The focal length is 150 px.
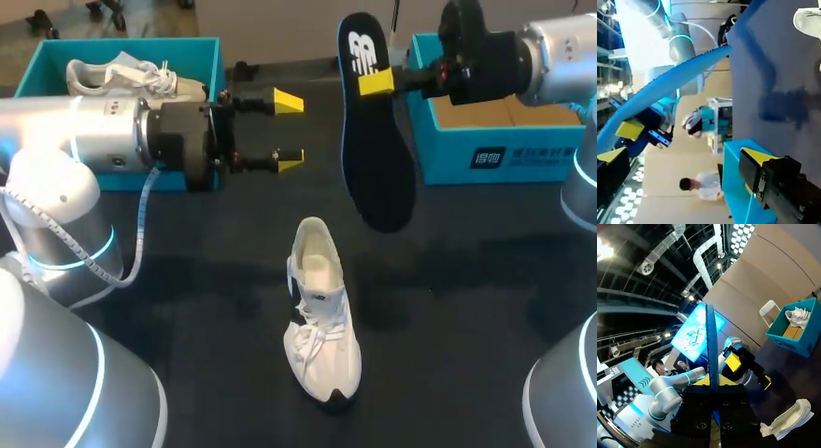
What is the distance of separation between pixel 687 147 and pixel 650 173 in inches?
31.76

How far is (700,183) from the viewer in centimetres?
209.8

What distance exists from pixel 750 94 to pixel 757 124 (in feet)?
0.512

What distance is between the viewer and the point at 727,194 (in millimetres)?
752

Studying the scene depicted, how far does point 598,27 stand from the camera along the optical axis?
443.9 cm

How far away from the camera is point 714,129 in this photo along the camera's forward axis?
2.074 meters

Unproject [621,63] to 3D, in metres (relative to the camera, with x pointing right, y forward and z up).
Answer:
(-3.936, 5.926, 2.127)

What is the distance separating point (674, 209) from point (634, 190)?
4331 millimetres

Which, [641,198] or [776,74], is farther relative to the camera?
[641,198]

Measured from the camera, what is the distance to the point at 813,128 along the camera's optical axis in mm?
340

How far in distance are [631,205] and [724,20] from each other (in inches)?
245.99

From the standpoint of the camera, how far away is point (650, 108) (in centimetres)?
27.7

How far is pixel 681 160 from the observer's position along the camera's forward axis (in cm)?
264.7

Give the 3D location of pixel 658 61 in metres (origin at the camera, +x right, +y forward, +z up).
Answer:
(-0.668, 1.880, 0.661)

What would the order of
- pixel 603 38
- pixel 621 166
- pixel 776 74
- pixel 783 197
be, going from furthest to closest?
pixel 603 38 → pixel 776 74 → pixel 621 166 → pixel 783 197

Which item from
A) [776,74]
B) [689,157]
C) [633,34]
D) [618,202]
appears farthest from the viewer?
[618,202]

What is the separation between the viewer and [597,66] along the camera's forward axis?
15.612 feet

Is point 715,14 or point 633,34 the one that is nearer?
point 633,34

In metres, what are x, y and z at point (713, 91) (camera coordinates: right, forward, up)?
(0.071, 2.420, 0.319)

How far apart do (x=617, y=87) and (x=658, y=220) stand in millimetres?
6113

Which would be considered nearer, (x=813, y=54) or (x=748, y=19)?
(x=813, y=54)

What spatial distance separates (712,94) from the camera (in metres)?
2.429

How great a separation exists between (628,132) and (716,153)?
215.9 centimetres
